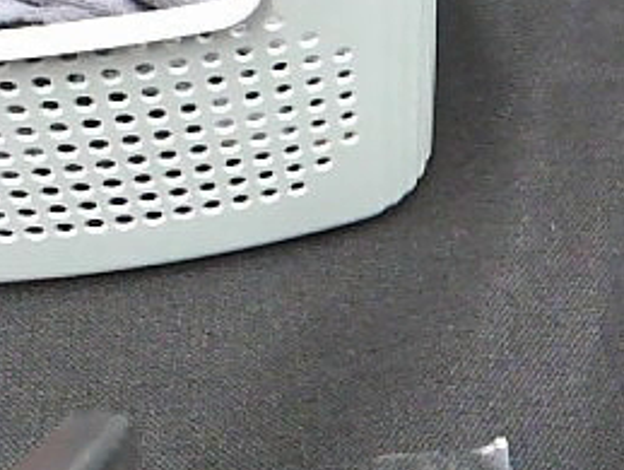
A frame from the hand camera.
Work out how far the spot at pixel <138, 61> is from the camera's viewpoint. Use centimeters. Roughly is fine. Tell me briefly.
Seen from the camera, the spot at pixel <138, 61> lies at a depth of 36 cm.
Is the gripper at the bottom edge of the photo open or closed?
The gripper appears to be open, as there is a clear gap between its two fingers.
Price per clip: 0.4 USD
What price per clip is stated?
0.4 USD
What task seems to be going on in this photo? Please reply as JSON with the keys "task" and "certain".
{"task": "possibly reaching towards a perforated container or its contents", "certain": false}
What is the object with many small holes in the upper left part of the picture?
A pale plastic basket
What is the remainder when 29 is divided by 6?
The remainder when 29 is divided by 6 is 5.
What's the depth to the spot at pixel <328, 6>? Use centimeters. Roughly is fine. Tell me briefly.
The camera is separated from the spot at pixel <328, 6> by 36 cm.
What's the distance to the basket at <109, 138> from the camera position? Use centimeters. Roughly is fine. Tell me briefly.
Measured from the camera, the basket at <109, 138> is 39 cm away.
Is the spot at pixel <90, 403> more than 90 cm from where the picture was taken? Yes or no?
no
